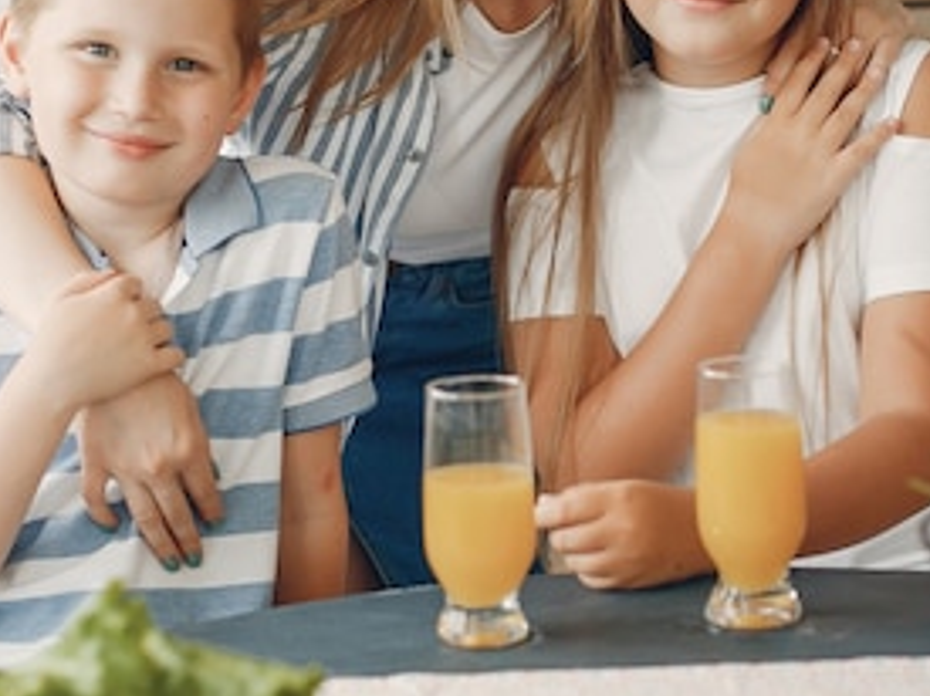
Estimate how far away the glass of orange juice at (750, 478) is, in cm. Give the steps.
Edges: (739, 356), (760, 631)
Physical size ~ 16.0 cm
Size in pixels = sqrt((760 - 739)**2 + (631 - 356)**2) = 276 px
Focal length ~ 2620 px
Distance from the camera = focal length * physical size / size in pixels = 2620 * 16.0 / 276 = 151.9 cm
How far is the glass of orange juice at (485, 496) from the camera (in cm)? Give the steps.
Edges: (480, 374), (478, 651)
Physical size ~ 15.9 cm
Size in pixels = sqrt((480 - 478)**2 + (651 - 374)**2) = 277 px
Distance from the camera = focal length * physical size / size in pixels = 2620 * 15.9 / 277 = 150.4 cm
